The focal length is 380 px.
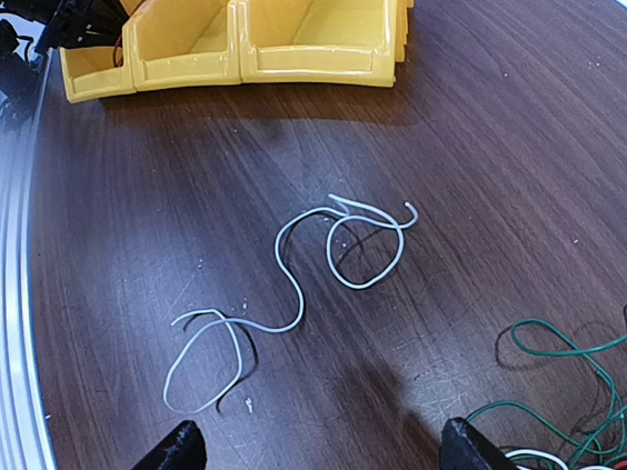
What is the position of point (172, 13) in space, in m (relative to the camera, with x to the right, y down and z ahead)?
(-0.144, -0.227, 0.323)

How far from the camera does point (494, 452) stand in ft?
0.225

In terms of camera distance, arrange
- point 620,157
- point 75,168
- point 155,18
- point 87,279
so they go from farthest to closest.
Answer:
point 75,168 → point 155,18 → point 87,279 → point 620,157

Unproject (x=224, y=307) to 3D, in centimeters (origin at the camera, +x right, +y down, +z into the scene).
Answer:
(-5.7, 4.6, 23.3)

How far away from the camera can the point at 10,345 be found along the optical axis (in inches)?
10.40

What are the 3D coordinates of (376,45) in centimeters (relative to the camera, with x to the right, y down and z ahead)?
(5.5, -16.7, 30.0)

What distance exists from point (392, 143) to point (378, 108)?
0.037 meters

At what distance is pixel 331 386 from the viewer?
0.649ft

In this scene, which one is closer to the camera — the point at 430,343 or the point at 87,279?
the point at 430,343

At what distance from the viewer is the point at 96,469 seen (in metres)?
0.202

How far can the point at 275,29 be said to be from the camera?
28.8 cm

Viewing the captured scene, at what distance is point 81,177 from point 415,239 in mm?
318

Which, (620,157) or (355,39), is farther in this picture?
(355,39)

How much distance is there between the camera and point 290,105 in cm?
29.3

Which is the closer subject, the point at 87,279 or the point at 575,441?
the point at 575,441

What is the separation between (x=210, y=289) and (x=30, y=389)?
199 millimetres

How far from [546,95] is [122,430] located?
39.9 centimetres

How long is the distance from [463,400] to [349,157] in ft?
0.567

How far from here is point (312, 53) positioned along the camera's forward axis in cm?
25.5

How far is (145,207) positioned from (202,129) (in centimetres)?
8.2

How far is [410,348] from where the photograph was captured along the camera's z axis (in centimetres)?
19.7

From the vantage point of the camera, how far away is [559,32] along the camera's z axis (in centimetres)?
27.0

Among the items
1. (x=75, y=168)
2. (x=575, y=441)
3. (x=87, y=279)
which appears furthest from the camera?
(x=75, y=168)
